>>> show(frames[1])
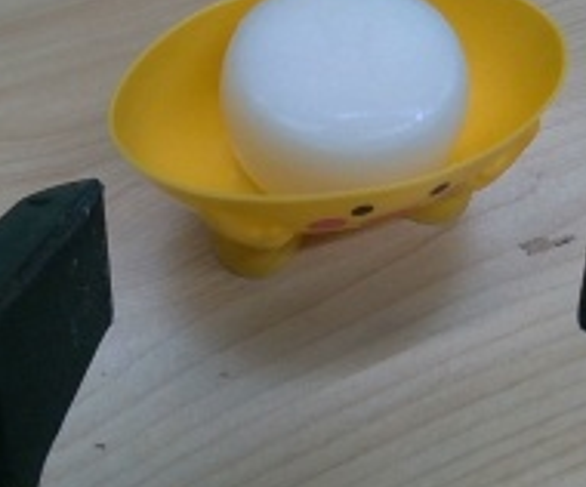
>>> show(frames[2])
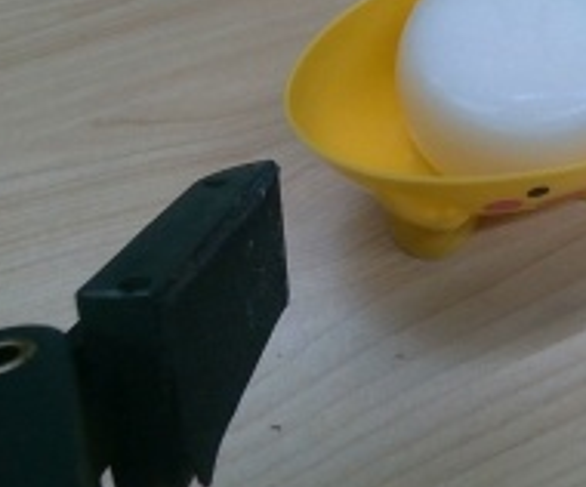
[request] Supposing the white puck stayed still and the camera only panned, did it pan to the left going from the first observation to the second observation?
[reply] yes
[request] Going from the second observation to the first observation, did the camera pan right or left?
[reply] right
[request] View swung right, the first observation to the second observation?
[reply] no
